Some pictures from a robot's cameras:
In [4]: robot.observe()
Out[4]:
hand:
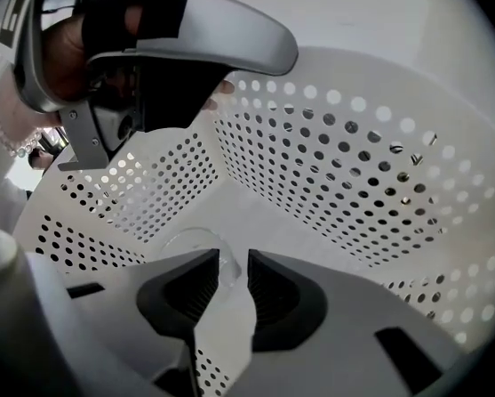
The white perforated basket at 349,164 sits 0.09 metres from the camera.
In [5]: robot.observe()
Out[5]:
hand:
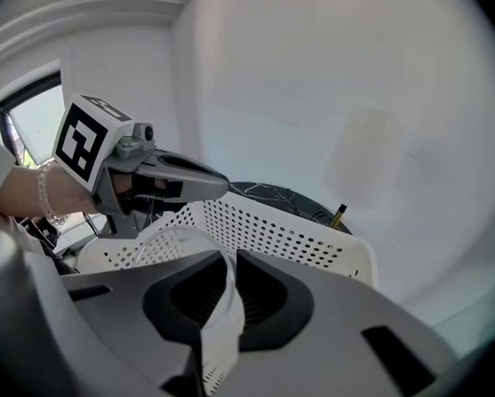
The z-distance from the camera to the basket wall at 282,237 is 0.23 metres.
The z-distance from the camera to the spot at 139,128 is 0.11 metres.
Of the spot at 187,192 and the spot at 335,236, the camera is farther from the spot at 335,236.
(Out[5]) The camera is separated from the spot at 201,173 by 0.14 metres.
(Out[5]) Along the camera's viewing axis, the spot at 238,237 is 0.29 metres out.
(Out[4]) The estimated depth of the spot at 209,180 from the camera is 0.25 metres.
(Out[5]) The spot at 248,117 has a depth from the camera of 0.63 metres.
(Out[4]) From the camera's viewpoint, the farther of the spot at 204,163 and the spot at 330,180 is the spot at 204,163.
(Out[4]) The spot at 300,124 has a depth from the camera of 0.10 metres.
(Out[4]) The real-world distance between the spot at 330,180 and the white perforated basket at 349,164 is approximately 0.03 metres.
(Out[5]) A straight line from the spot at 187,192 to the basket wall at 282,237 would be 0.17 metres long.
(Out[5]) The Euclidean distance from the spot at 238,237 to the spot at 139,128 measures 0.26 metres.
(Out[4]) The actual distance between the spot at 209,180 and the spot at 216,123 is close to 0.11 metres.
